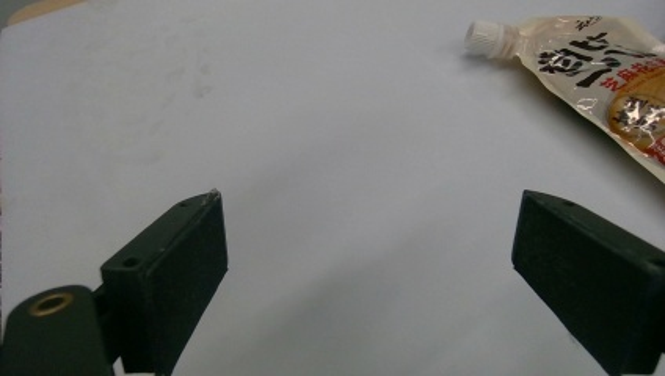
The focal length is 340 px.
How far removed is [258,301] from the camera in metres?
0.139

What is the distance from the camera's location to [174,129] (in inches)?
7.86

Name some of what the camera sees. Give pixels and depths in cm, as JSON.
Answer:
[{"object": "spouted pouch", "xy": [603, 83], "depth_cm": 17.1}]

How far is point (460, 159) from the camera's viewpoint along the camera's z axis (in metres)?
0.171

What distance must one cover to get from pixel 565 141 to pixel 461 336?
0.115 m

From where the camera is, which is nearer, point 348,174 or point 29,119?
point 348,174

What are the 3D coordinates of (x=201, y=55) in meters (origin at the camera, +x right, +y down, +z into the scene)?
(-0.093, -0.093, 0.239)

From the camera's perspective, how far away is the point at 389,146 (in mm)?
179

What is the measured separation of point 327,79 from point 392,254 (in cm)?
12.2

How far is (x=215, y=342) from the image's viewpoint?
0.131 metres

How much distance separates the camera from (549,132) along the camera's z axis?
0.176 m

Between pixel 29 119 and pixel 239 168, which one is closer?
pixel 239 168

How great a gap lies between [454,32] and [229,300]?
0.216 meters

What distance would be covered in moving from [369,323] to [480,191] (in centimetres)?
8.0

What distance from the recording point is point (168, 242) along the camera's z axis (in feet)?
0.226

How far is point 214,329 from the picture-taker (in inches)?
5.28

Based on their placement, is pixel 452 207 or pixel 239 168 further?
pixel 239 168

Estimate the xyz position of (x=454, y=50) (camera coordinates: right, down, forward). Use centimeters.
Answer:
(7.8, -8.9, 21.9)
